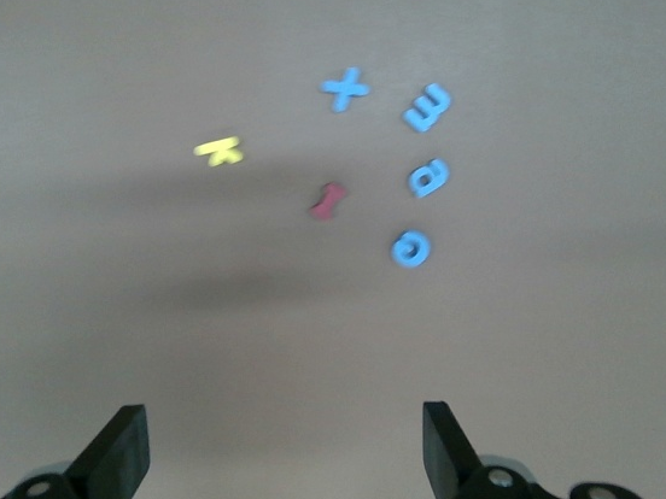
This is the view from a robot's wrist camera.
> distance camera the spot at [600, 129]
I'd say 16.2 in.
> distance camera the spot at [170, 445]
I'd say 19.3 in.
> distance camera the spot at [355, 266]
I'd say 17.4 in.
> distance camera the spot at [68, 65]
I'd say 15.3 in.
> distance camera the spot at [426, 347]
I'd say 18.3 in.
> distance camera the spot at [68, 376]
I'd say 18.4 in.
